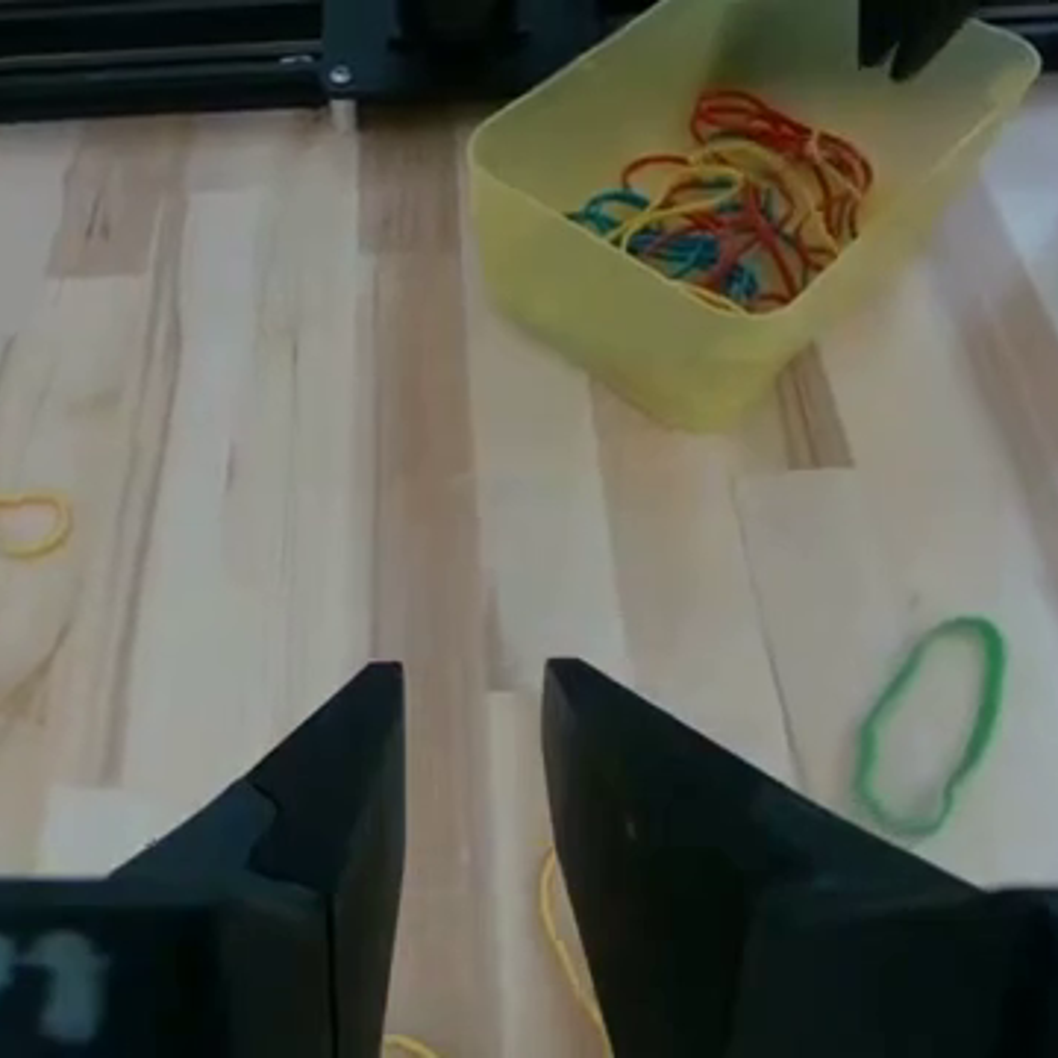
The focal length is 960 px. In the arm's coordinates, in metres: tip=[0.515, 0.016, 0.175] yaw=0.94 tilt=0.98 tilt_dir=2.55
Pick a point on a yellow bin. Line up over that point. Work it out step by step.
Yellow bin: pixel (689, 357)
Spot straight below the gripper: (473, 1000)
Gap right in the picture ~ 0.077 m
Gap up in the picture ~ 0.180 m
Picture right, in the arm's axes = (cos(yaw), sin(yaw)) = (cos(0.94), sin(0.94)) = (0.590, 0.808)
Picture up, in the arm's axes = (-sin(yaw), cos(yaw)) = (-0.808, 0.590)
Move = gap right * picture right + gap up * picture up = 0.077 * (0.590, 0.808) + 0.180 * (-0.808, 0.590) = (-0.100, 0.168) m
New position = tip + move = (0.515, 0.016) + (-0.100, 0.168) = (0.415, 0.184) m
Length of the move = sqrt((-0.100)**2 + 0.168**2) = 0.196 m
Already lined up (within 0.02 m)? 0.196 >= 0.02, so no
